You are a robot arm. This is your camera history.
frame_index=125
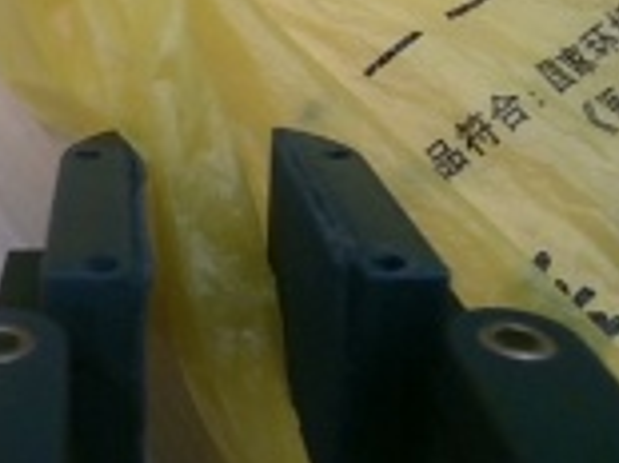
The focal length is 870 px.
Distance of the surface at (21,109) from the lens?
9.6 centimeters.
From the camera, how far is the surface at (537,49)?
13.0 centimeters.
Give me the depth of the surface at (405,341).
7.9 centimeters.
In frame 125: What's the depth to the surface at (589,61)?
13.2 centimeters.
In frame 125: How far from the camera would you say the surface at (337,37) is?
12.1 centimeters.
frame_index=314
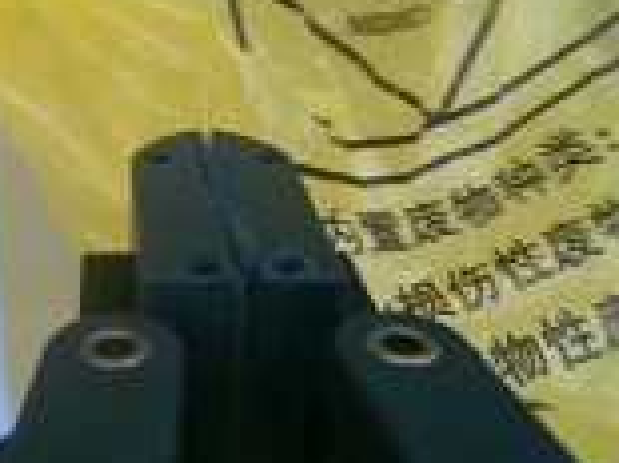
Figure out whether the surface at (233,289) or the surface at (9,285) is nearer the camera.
The surface at (233,289).
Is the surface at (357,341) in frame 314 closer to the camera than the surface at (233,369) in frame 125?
Yes.
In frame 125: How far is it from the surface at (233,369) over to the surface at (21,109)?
3.8 centimeters.
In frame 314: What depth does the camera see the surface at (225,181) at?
9.6 centimeters.
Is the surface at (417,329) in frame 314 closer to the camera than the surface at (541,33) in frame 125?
Yes.
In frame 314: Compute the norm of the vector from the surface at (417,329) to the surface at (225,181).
3.0 centimeters.
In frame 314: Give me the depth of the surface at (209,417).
8.0 centimeters.
